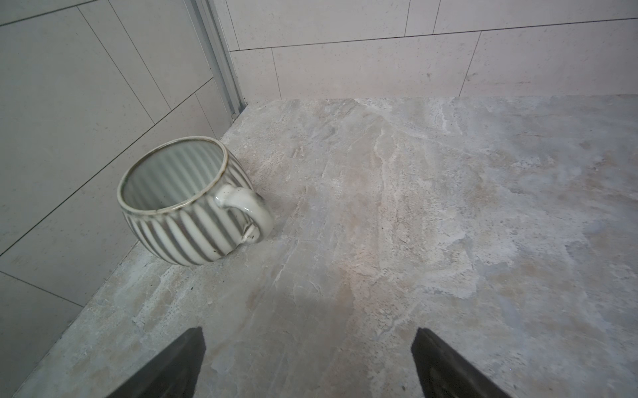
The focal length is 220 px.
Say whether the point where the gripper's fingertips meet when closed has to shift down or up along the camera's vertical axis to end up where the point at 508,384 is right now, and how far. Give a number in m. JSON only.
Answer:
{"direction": "down", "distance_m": 0.044}

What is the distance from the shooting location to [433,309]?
0.161m

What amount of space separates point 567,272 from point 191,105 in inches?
18.98

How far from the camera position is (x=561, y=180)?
0.713ft

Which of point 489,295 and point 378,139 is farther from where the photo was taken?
point 378,139

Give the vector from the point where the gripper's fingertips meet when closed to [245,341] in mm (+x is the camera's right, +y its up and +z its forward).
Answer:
(-45, -38, 70)

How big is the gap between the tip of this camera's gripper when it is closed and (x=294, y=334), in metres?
0.077

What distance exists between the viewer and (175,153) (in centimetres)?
20.2

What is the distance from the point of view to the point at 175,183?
210 mm

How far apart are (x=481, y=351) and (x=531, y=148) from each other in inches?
9.14

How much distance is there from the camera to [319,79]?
39.2cm

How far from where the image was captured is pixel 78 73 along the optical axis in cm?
23.0

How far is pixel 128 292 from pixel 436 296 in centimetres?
26.2

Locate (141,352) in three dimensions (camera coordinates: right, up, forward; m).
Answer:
(-0.127, -0.099, 0.169)

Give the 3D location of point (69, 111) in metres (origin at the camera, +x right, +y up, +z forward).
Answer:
(-0.242, 0.097, 0.226)

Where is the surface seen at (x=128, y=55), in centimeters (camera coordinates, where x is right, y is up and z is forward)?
(-21.9, 17.9, 27.2)

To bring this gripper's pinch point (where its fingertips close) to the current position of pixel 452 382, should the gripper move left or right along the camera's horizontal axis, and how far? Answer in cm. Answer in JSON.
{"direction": "right", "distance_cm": 4.5}

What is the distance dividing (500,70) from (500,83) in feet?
0.060

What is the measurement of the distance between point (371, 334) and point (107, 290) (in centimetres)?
23.7

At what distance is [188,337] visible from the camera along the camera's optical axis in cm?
8.5

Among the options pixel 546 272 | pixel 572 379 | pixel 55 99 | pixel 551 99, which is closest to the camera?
pixel 572 379

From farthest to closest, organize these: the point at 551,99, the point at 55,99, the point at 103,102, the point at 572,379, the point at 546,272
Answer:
1. the point at 551,99
2. the point at 103,102
3. the point at 55,99
4. the point at 546,272
5. the point at 572,379

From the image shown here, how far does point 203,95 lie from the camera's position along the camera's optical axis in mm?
390

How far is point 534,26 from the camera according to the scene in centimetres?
28.5

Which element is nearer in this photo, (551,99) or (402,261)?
(402,261)

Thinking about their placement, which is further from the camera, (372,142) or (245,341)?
(372,142)

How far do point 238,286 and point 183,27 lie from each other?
37.7cm
